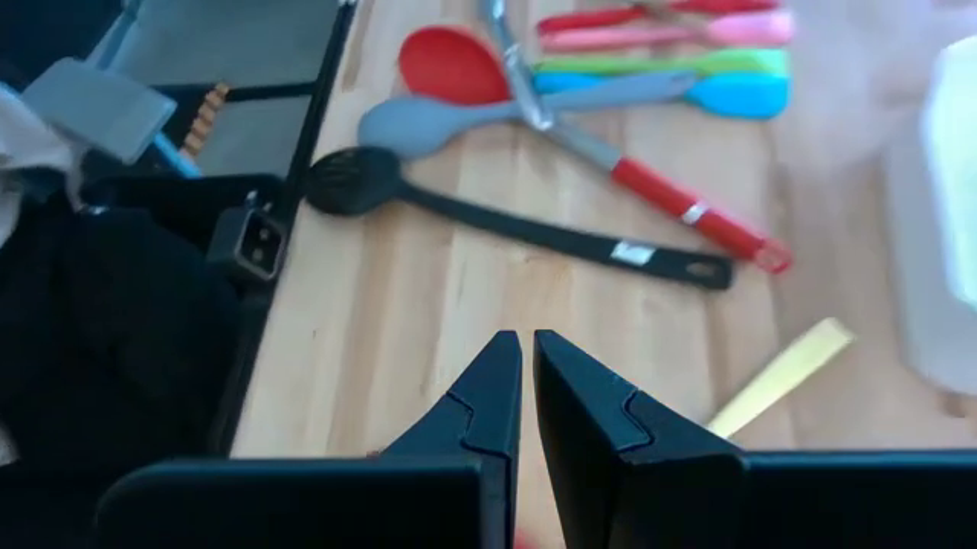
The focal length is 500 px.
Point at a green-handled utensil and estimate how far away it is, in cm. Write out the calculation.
Pixel: (741, 60)
Opposite edges: (541, 62), (786, 62)
Apparent size = 786 − 541 = 245 px
Actual size ≈ 19.6 cm
Depth = focal length × actual size / apparent size = 500 × 19.6 / 245 = 40.0 cm
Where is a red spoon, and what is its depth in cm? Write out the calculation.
Pixel: (449, 63)
Opposite edges: (399, 65), (498, 65)
Apparent size = 498 − 399 = 99 px
Actual size ≈ 8.3 cm
Depth = focal length × actual size / apparent size = 500 × 8.3 / 99 = 41.9 cm
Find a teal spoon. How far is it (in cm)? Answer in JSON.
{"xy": [735, 93], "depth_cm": 38.4}
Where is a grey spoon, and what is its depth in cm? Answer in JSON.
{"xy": [408, 127], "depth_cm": 40.7}
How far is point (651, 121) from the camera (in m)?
0.393
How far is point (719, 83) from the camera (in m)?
0.390
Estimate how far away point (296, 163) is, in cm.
44.3
